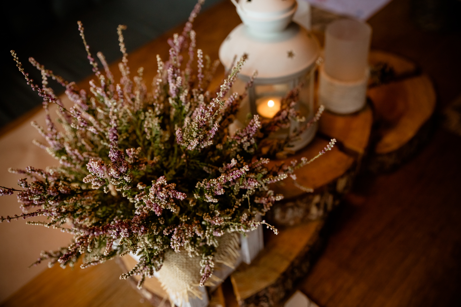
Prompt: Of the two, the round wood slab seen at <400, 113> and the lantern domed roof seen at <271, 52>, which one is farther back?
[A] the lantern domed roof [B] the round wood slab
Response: [B]

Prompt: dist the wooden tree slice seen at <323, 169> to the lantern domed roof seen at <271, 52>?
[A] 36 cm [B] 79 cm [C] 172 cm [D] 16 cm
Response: [D]

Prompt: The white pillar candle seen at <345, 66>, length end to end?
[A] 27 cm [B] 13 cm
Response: [B]

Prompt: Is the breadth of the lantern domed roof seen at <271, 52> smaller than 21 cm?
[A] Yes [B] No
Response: [A]

